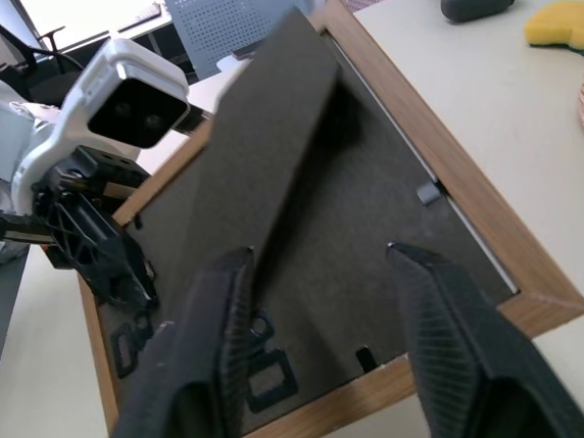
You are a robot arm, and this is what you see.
range the spot at pixel x=286, y=263 to the fold-out stand located at x=256, y=179:
2.9 cm
camera-to-fold-out stand located at x=256, y=179 distance:
13.1 cm
d(the spot at pixel x=553, y=7, the spot at pixel x=1, y=128):
52.1 cm
depth reading for the spot at pixel x=286, y=263:
13.1 cm
the spot at pixel x=450, y=139 depth value:
11.0 cm
depth of the spot at pixel x=1, y=128:
23.7 cm
